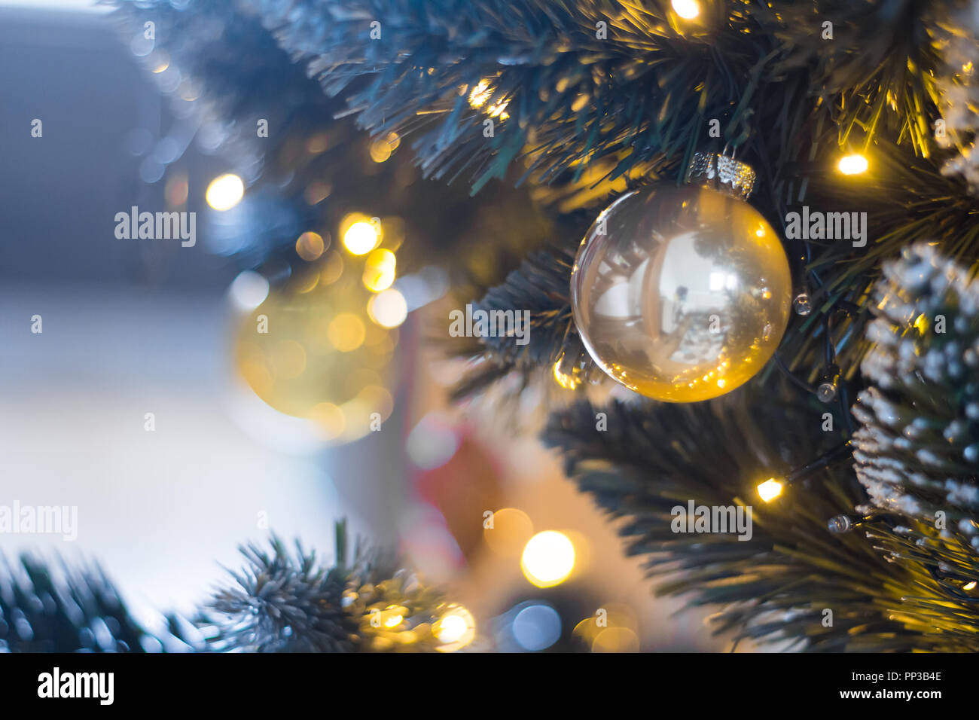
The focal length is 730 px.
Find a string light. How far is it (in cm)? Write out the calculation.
Pixel: (801, 473)
Endpoints: (759, 495), (852, 445)
Size in pixels = √((852 - 759)² + (495 - 445)²) = 106 px
Physical size ≈ 3.1 cm
Distance from the camera = focal length · physical size / size in pixels = 730 · 3.1 / 106 = 21.3 cm
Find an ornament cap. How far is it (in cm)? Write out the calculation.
Pixel: (721, 173)
Endpoints: (689, 165), (754, 184)
Size in pixels = √((754 - 689)² + (184 - 165)²) = 68 px
Physical size ≈ 1.9 cm
Distance from the camera = focal length · physical size / size in pixels = 730 · 1.9 / 68 = 20.4 cm
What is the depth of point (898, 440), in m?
0.163
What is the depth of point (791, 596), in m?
0.208
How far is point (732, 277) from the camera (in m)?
0.183
